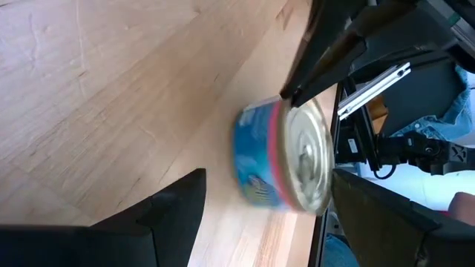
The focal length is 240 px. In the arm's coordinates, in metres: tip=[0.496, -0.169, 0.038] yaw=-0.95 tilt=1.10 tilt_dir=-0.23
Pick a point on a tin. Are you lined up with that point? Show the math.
Tin: at (286, 159)
Spot straight below the gripper: (196, 182)
Gap right in the image ≈ 0.026 m
Gap up in the image ≈ 0.012 m
Image right, in the arm's axes = (cos(yaw), sin(yaw)) = (cos(-0.95), sin(-0.95)) = (0.582, -0.813)
Image up, in the arm's axes = (-sin(yaw), cos(yaw)) = (0.813, 0.582)
Move = gap right × image right + gap up × image up = 0.026 × (0.582, -0.813) + 0.012 × (0.813, 0.582) = (0.025, -0.014) m
New position = tip + move = (0.496, -0.169) + (0.025, -0.014) = (0.521, -0.183) m
Length of the move = √(0.025² + (-0.014)²) = 0.029 m
Lined up (within 0.02 m)? 0.029 ≥ 0.02, so no
